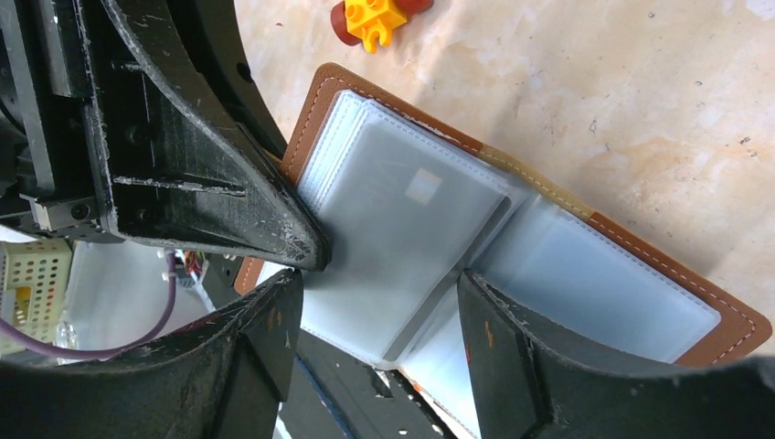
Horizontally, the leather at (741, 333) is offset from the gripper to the right.
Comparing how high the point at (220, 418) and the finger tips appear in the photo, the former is lower.
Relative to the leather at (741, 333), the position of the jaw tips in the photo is higher.
